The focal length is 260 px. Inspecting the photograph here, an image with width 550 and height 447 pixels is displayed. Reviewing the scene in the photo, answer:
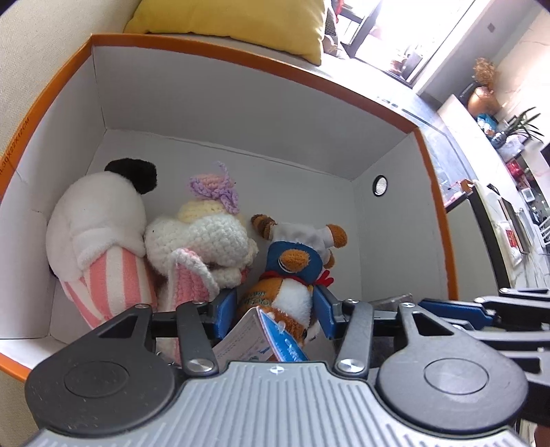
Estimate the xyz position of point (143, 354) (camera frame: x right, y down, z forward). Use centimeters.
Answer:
(-3.8, 3.5, 6.1)

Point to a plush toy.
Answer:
[292,299]

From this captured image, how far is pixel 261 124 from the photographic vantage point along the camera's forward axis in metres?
0.189

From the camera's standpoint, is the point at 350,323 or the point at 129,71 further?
the point at 129,71

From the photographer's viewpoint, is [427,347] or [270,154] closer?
[427,347]

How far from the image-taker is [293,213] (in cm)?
23.9

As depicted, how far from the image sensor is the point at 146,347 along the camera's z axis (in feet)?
0.220

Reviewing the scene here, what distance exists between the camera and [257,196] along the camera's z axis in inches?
9.01

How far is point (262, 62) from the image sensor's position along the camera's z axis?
0.136 m

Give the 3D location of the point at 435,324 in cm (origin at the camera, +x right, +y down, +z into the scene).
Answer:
(5.9, 3.3, 7.6)

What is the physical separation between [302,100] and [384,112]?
7.2cm

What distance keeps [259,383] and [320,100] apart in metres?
0.179

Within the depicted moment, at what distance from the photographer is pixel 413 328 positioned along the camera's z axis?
74 mm

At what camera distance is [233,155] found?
0.221 m

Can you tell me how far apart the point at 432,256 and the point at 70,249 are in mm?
241

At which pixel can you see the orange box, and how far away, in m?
(248, 62), 0.134 m

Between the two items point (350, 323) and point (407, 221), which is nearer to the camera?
point (350, 323)

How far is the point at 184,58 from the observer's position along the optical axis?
0.124 meters

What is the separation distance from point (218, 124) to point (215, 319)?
15.0 cm
